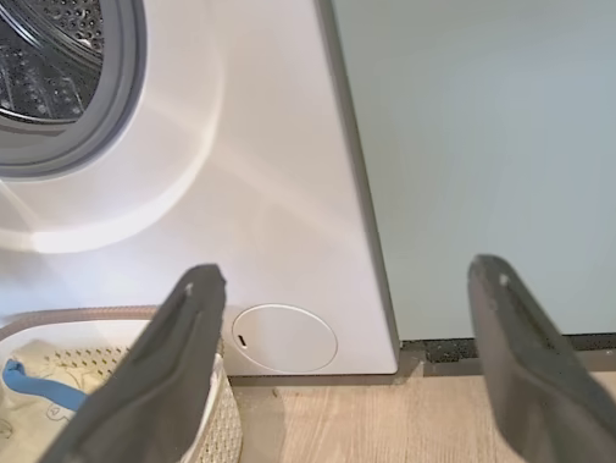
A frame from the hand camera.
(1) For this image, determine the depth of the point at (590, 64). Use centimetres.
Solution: approximately 39.3 centimetres
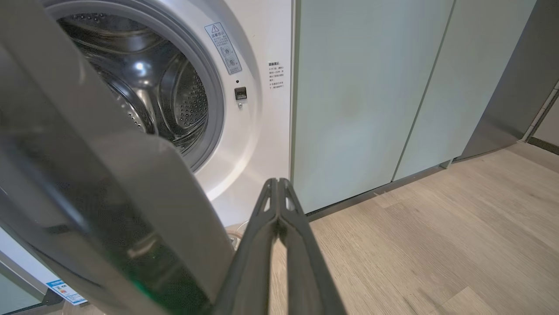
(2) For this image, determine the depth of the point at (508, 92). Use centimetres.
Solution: approximately 83.4 centimetres
